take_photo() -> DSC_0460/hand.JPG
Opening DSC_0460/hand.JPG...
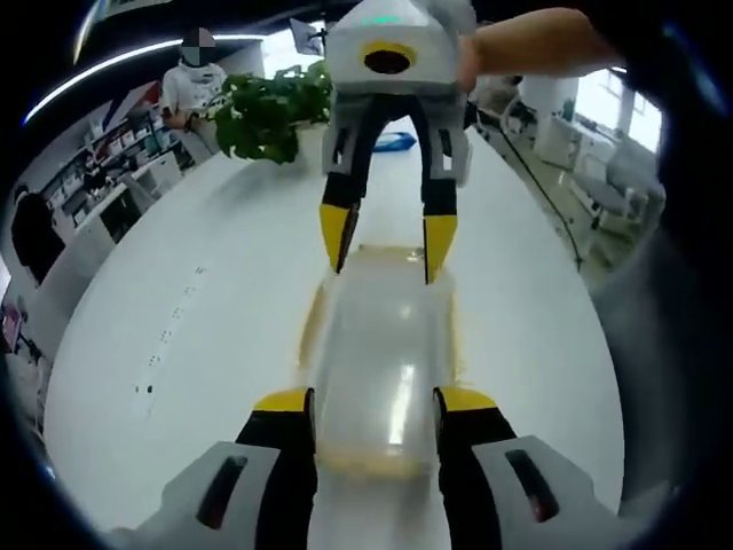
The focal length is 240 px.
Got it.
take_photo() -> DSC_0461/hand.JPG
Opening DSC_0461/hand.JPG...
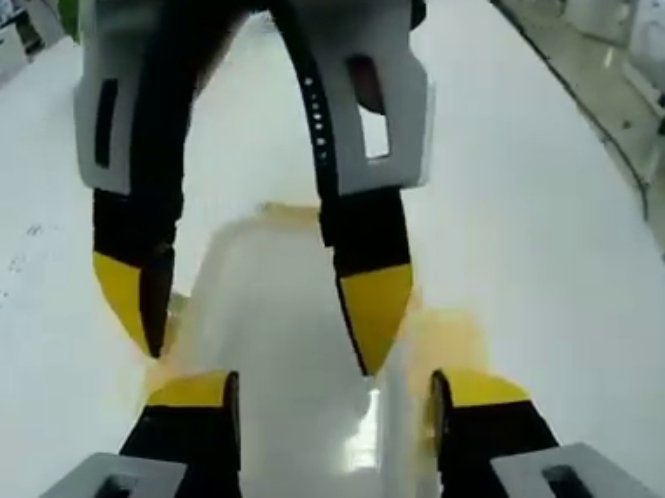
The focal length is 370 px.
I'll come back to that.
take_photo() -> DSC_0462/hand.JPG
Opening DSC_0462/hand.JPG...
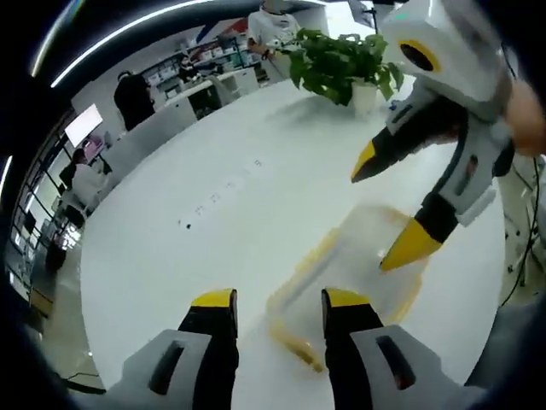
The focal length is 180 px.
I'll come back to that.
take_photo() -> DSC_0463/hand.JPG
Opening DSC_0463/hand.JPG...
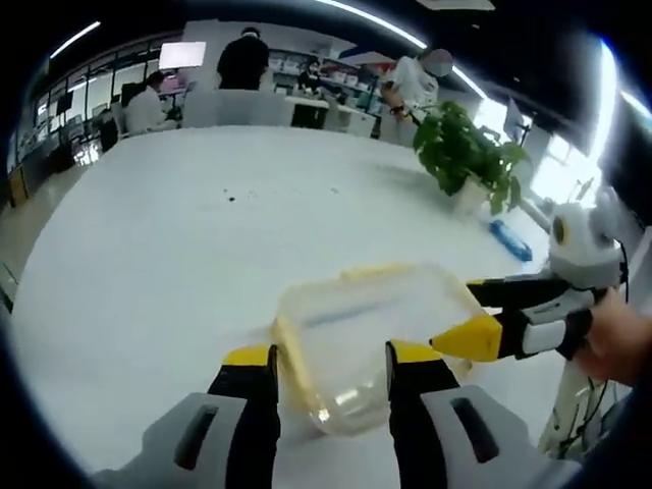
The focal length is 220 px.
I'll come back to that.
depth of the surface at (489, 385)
6.8 in.
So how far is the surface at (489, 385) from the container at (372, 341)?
7.1 in.
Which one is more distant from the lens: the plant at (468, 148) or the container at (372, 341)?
The plant.
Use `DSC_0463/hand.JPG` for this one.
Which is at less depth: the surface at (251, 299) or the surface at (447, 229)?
The surface at (251, 299).
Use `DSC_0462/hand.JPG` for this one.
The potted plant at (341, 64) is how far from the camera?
13.3 in.
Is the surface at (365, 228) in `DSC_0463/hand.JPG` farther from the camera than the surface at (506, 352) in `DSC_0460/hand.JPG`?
Yes.
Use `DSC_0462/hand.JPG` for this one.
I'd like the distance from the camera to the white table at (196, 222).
13.0 in.
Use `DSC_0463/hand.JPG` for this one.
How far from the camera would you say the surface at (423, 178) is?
27.8 in.
